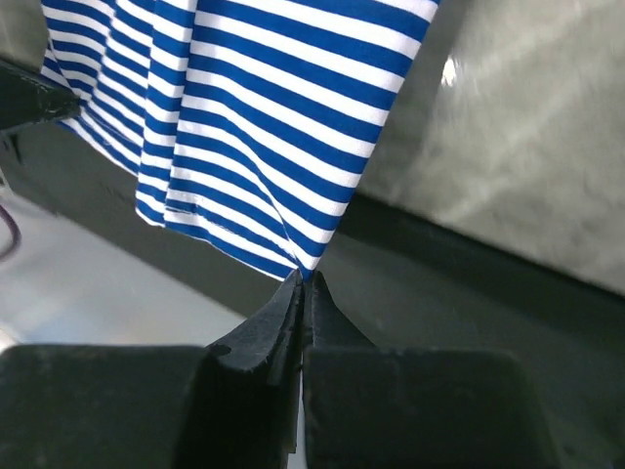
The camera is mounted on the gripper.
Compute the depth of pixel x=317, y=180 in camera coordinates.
13cm
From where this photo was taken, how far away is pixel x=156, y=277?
29cm
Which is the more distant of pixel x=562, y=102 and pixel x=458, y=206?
pixel x=458, y=206
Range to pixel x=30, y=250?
39cm
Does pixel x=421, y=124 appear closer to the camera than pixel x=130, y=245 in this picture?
yes
